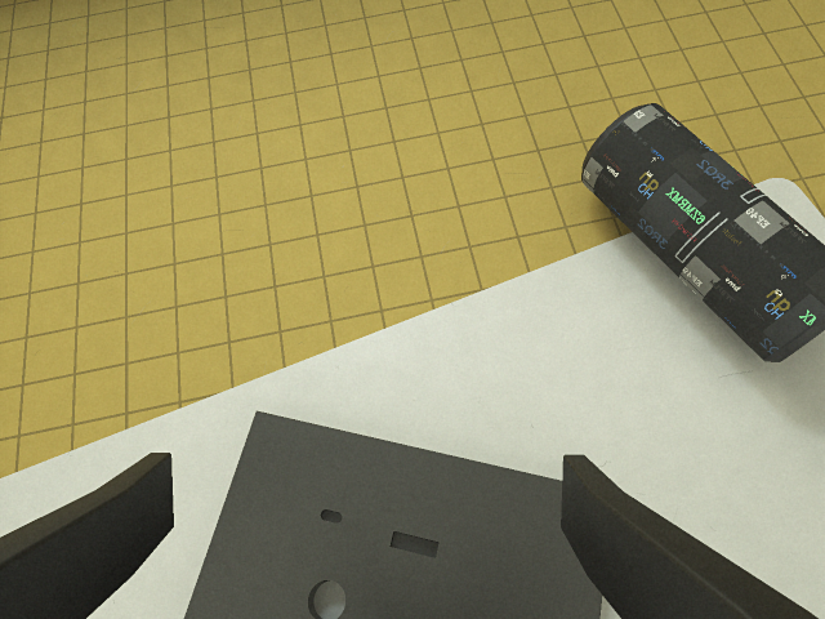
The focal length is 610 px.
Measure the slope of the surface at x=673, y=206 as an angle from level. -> Approx. 46°.
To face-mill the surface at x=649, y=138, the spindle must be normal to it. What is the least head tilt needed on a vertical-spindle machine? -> Approx. 12°.
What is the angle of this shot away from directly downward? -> Approx. 25°.
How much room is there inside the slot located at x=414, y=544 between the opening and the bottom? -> Approx. 0.2in.
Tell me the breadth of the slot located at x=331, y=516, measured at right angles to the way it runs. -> Approx. 0.2in.
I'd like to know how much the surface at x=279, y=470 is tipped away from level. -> Approx. 0°.
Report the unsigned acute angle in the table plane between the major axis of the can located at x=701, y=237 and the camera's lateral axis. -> Approx. 55°.
